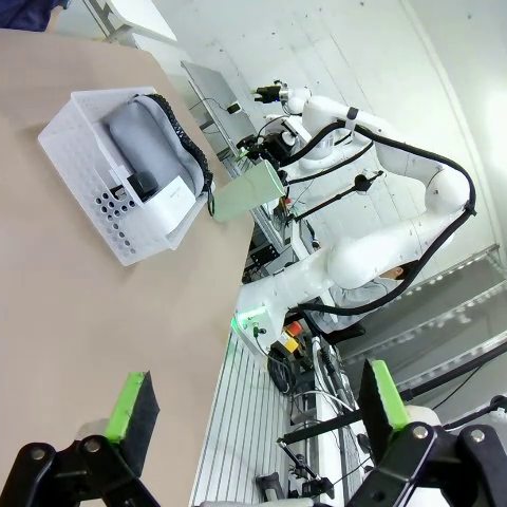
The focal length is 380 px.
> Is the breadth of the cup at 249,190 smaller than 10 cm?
yes
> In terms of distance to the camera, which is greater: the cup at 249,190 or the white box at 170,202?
The cup.
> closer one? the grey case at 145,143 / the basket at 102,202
The basket, by the look of it.
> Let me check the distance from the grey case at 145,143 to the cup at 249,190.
Around 312 mm, point to point.
